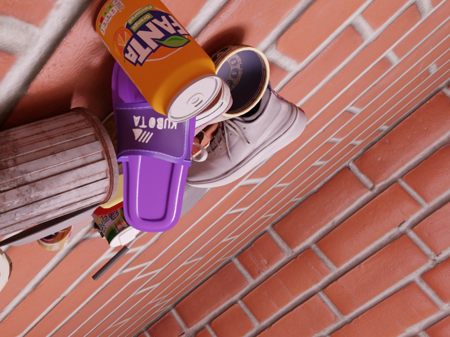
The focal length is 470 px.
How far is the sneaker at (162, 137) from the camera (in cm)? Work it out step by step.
Edge pixels: (126, 73), (126, 181)
Actual span across the line of sight ~ 15.9 cm
Apparent span = 181 - 73 = 108 px
Distance = focal length * actual span / apparent span = 470 * 15.9 / 108 = 69.2 cm
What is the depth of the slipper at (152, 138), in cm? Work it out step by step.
Edge pixels: (118, 64), (132, 226)
Actual span across the line of sight ~ 20.8 cm
Apparent span = sqrt((132 - 118)**2 + (226 - 64)**2) = 163 px
Distance = focal length * actual span / apparent span = 470 * 20.8 / 163 = 60.0 cm
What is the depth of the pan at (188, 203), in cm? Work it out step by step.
Edge pixels: (97, 279), (194, 187)
Actual span across the line of sight ~ 29.9 cm
Apparent span = sqrt((194 - 97)**2 + (279 - 187)**2) = 134 px
Distance = focal length * actual span / apparent span = 470 * 29.9 / 134 = 104.9 cm
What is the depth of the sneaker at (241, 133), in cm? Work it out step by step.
Edge pixels: (187, 183), (294, 104)
Actual span across the line of sight ~ 25.1 cm
Apparent span = sqrt((294 - 187)**2 + (183 - 104)**2) = 133 px
Distance = focal length * actual span / apparent span = 470 * 25.1 / 133 = 88.7 cm
